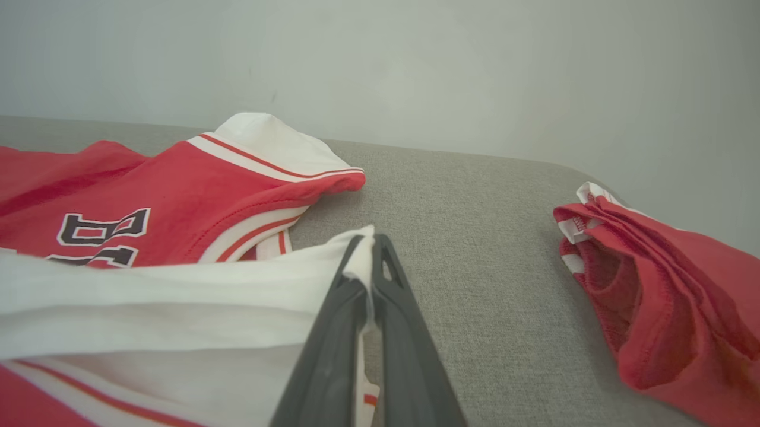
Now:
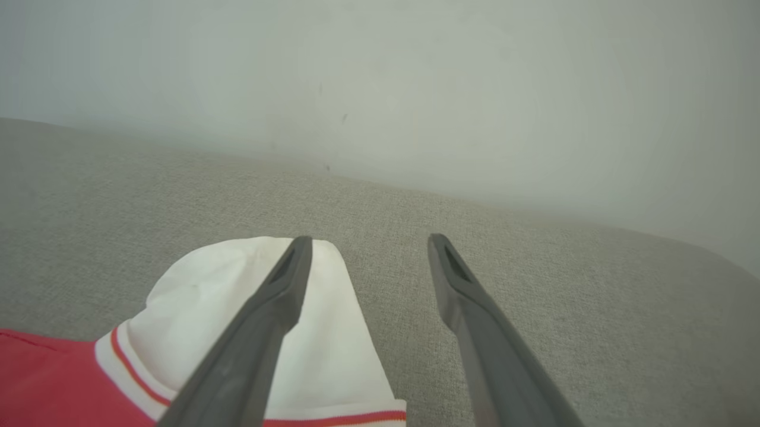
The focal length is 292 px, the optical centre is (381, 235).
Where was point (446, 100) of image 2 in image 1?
[338, 74]
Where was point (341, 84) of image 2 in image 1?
[250, 67]
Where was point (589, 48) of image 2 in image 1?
[432, 26]
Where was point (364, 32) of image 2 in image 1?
[264, 22]
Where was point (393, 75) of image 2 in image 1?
[293, 56]
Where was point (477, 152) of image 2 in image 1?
[371, 116]
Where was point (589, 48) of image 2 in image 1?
[432, 25]
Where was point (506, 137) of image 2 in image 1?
[390, 101]
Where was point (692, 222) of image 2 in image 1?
[537, 153]
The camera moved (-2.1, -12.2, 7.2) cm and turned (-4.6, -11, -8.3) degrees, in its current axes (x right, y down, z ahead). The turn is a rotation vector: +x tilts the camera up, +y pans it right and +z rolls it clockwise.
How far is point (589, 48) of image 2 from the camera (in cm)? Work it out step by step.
Same point in image 1: (432, 26)
Lens distortion: small
Without the rotation = (432, 26) rotated by (4.6, 11, 8.3) degrees = (535, -12)
Parallax in y = -12 - 48 = -60 px
Pixels from centre = -12 - 235 = -247 px
Depth = (focal length · move down - pixels from centre · move ahead) / parallax = (292 · (-12.2) - (-247) · 7.2) / (-60) = (-3562.4 - (-1778.4)) / (-60) = -1784 / (-60) = 29.7 cm
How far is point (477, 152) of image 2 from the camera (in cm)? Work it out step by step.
Same point in image 1: (371, 116)
Lens distortion: small
Without the rotation = (371, 116) rotated by (4.6, 11, 8.3) degrees = (448, 89)
Parallax in y = 89 - 152 = -63 px
Pixels from centre = 89 - 235 = -146 px
Depth = (focal length · move down - pixels from centre · move ahead) / parallax = (292 · (-12.2) - (-146) · 7.2) / (-63) = (-3562.4 - (-1051.2)) / (-63) = -2511.2 / (-63) = 39.9 cm
